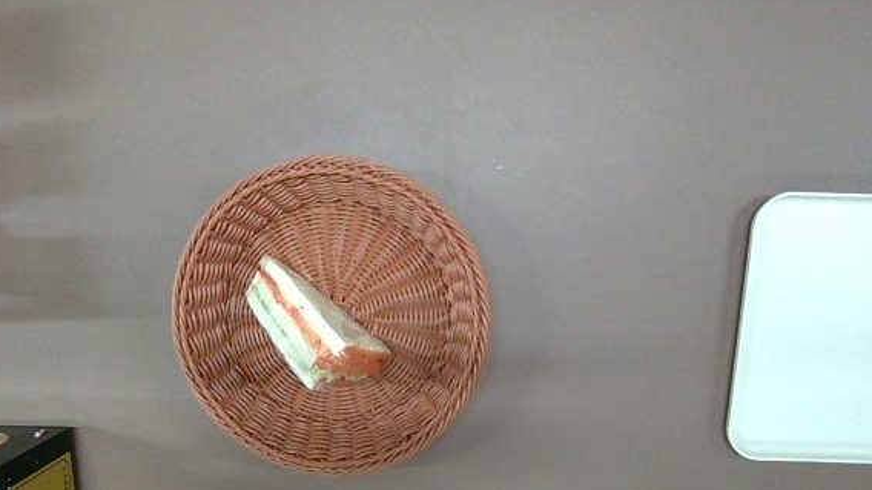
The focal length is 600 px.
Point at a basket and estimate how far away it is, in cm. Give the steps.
Location: (347, 220)
Opposite edges: (218, 201), (446, 430)
Size in the image = √((446 − 218)² + (430 − 201)²) = 323 px
Physical size ≈ 29.2 cm
Distance = focal length × physical size / size in the image = 600 × 29.2 / 323 = 54.2 cm
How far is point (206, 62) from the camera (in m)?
0.560
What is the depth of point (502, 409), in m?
0.607
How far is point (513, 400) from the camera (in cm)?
60.6
